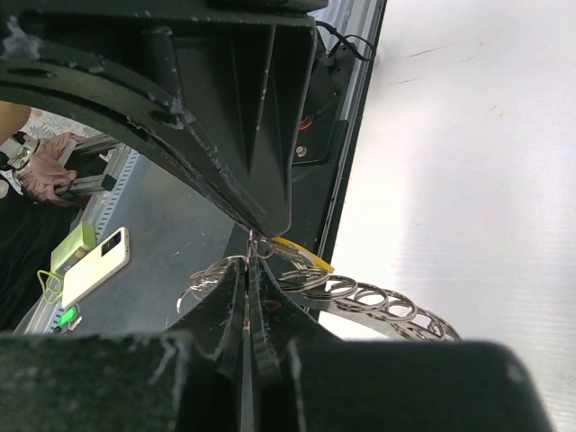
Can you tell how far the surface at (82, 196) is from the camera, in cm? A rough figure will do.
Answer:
~83 cm
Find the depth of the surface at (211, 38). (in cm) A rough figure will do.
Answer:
~11 cm
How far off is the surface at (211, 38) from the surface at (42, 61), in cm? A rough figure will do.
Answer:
~6 cm
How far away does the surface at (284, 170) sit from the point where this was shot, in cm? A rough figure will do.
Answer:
~15 cm
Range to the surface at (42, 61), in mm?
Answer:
~63 mm
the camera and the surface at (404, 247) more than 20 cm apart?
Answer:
yep
